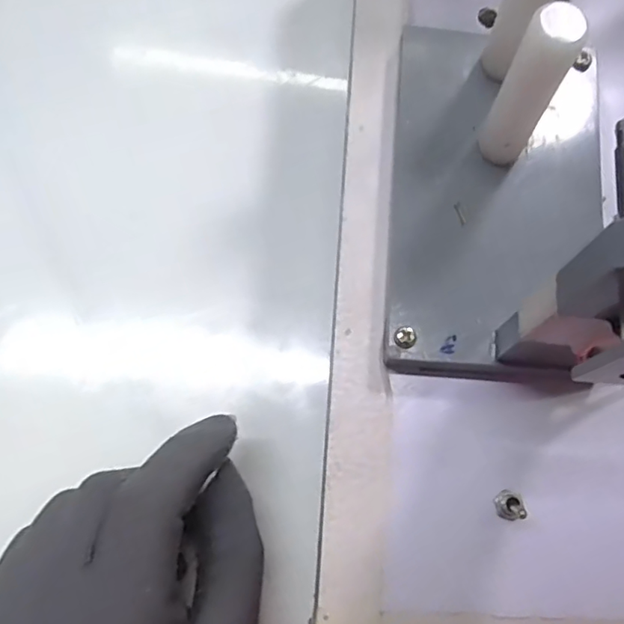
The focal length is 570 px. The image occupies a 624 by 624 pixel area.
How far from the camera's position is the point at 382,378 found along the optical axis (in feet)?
0.580

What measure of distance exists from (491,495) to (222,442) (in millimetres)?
92

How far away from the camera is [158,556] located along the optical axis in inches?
6.87

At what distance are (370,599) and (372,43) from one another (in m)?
0.189

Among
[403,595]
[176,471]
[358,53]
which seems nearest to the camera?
[403,595]

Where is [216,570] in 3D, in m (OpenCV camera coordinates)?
(-0.032, 0.088, 0.192)

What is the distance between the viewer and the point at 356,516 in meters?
0.164

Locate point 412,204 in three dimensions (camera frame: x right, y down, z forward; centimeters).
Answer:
(3.4, -3.4, 18.9)

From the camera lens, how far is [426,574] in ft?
0.521

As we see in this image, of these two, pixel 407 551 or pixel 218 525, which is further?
pixel 218 525

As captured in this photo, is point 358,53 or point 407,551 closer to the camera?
point 407,551

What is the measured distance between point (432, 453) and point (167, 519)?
84 millimetres

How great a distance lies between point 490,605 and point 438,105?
160 mm

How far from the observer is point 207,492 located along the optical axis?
0.665ft

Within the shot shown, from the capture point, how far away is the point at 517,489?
16.6 centimetres

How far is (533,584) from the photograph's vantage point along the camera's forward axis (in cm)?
15.7

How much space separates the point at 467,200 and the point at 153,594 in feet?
0.512

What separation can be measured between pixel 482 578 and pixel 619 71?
7.70 inches

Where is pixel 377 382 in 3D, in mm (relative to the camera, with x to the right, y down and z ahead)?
(21, 23, 177)

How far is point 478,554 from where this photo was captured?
0.160 m

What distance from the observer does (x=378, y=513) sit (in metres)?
0.164

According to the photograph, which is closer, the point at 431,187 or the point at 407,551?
the point at 407,551

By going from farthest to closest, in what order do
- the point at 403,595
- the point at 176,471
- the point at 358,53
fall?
the point at 358,53
the point at 176,471
the point at 403,595
